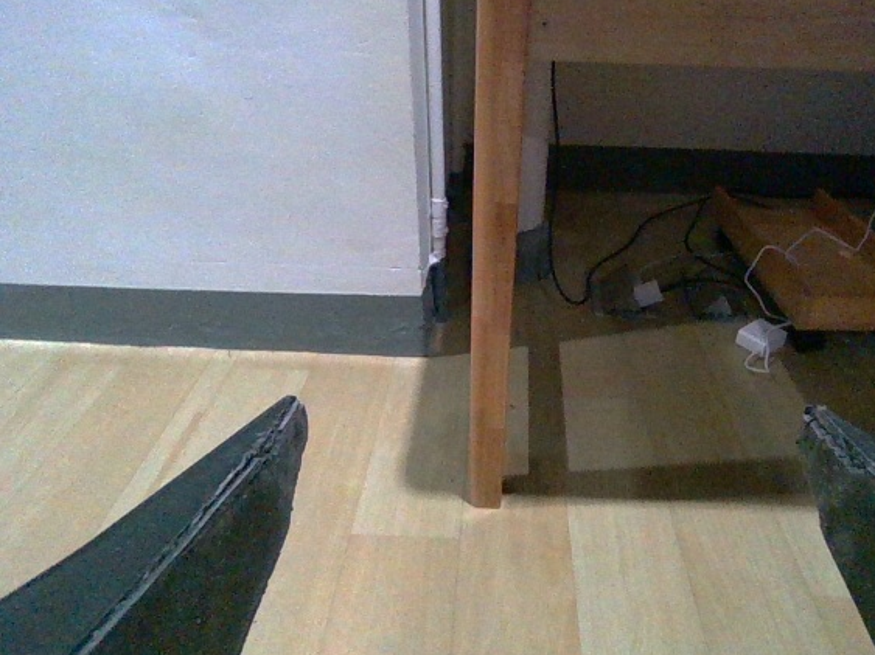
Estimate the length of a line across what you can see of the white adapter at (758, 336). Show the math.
Actual size ≈ 6.5 cm
Opposite edges: (742, 328), (779, 348)
Apparent size = sqrt((779 - 742)^2 + (348 - 328)^2) = 42 px
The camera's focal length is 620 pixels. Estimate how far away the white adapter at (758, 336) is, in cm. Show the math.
Distance = focal length * actual size / apparent size = 620 * 6.5 / 42 = 96.0 cm
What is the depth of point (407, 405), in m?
0.87
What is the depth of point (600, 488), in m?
0.76
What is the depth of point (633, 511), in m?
0.73
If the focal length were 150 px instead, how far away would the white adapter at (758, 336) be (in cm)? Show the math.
Distance = focal length * actual size / apparent size = 150 * 6.5 / 42 = 23.2 cm
